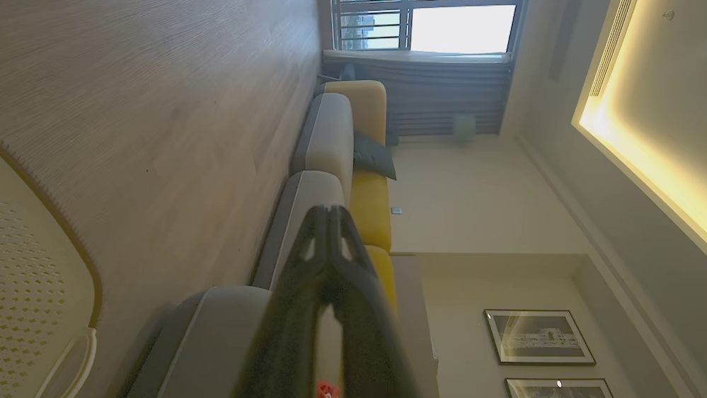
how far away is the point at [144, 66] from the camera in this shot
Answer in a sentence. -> The point at [144, 66] has a depth from the camera of 0.738 m.
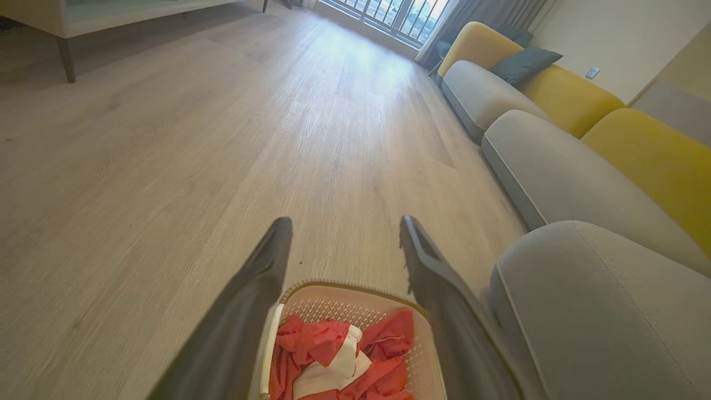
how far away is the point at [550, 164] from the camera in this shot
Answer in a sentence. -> The point at [550, 164] has a depth from the camera of 1.240 m.
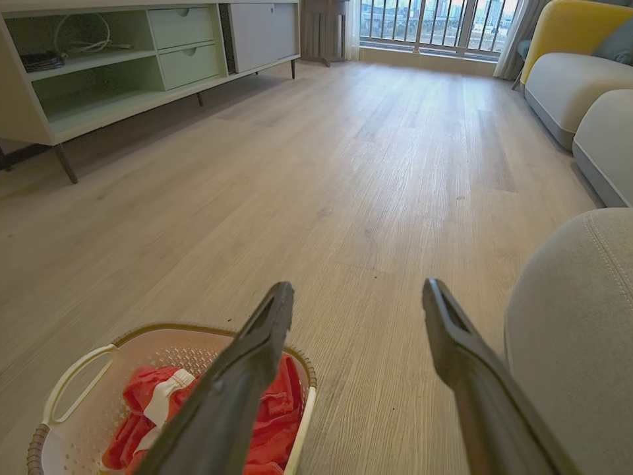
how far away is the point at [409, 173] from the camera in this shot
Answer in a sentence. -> The point at [409, 173] has a depth from the camera of 1.308 m.
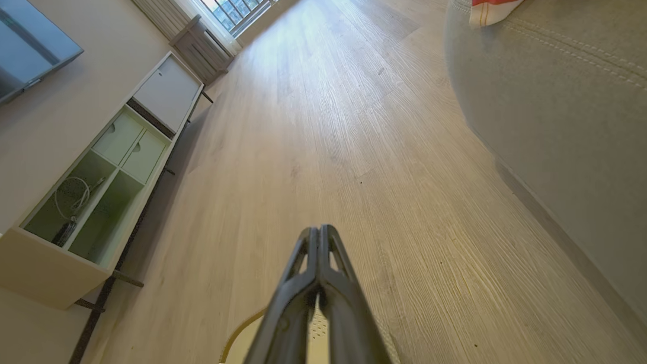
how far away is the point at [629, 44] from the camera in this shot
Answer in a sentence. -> The point at [629, 44] has a depth from the camera of 0.183 m.
